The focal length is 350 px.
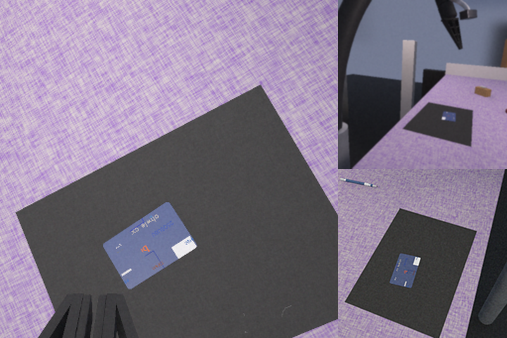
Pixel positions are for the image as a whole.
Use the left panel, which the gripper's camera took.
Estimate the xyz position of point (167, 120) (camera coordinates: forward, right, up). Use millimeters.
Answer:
(371, -2, 53)

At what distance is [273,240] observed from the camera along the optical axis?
0.36 meters

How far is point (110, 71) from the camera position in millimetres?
379

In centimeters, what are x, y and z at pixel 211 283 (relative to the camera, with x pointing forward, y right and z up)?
(36.2, 4.1, -11.3)

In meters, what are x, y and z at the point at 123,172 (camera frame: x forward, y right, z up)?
(0.374, -0.050, -0.003)

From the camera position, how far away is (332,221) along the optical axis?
35.1 centimetres

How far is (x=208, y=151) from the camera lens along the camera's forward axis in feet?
1.20

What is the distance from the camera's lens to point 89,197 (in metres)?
0.38

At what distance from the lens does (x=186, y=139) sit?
0.37 meters

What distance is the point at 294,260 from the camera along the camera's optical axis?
0.35 m

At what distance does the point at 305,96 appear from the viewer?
356mm

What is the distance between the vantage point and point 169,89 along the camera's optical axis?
37.1 cm
